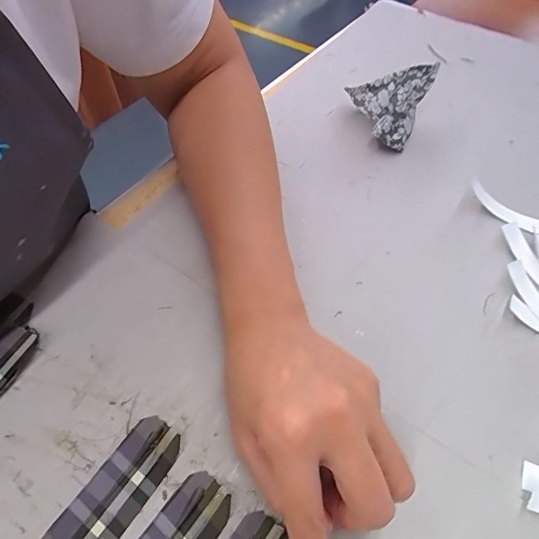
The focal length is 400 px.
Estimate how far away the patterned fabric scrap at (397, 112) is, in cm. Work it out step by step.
Edges: (346, 92), (439, 63)
Real size ~ 9.1 cm
Size in pixels = sqrt((439 - 346)**2 + (92 - 63)**2) = 97 px
Distance from the camera = focal length * real size / size in pixels = 400 * 9.1 / 97 = 37.5 cm
